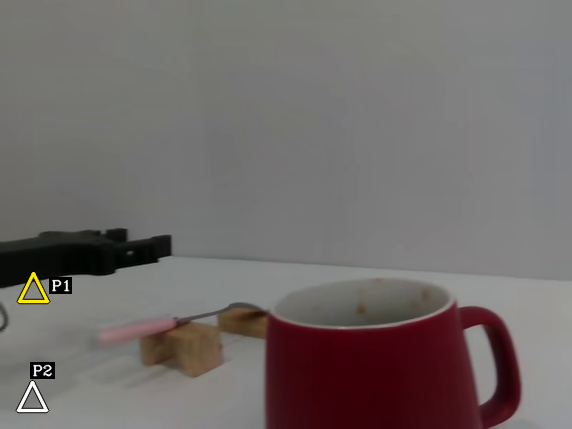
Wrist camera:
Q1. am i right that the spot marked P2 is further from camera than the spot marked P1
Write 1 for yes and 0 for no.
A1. 0

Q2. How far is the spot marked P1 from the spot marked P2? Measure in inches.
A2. That's roughly 17.4 inches.

